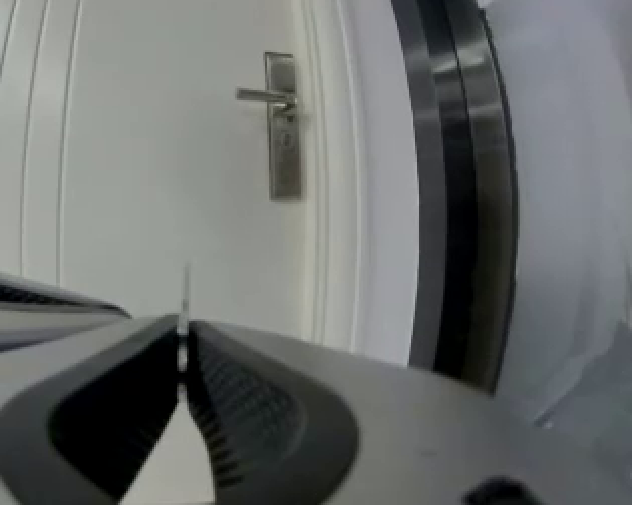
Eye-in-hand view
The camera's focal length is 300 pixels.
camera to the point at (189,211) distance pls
Around 54.1 cm.

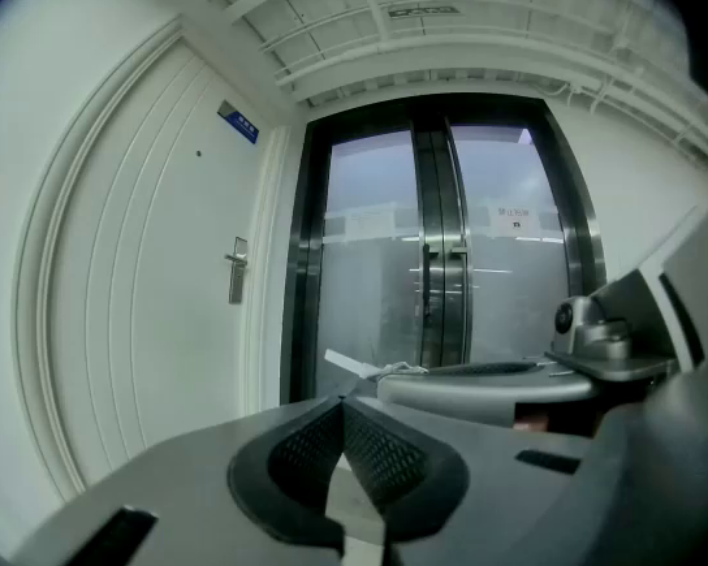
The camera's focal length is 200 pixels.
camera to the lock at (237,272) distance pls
Around 85.7 cm.

